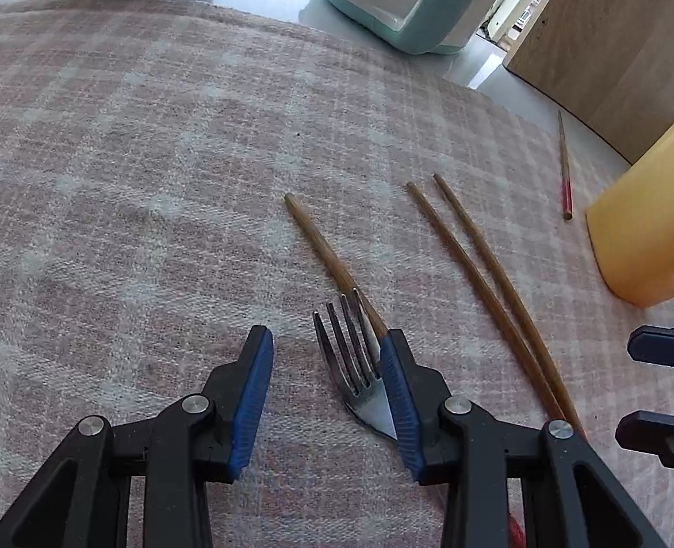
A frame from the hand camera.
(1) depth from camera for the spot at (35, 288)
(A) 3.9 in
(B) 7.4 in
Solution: A
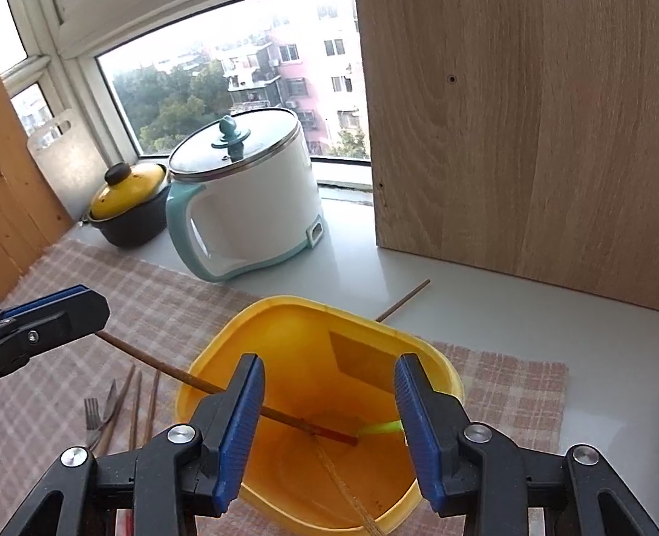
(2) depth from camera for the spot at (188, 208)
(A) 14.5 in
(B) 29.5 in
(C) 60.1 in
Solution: A
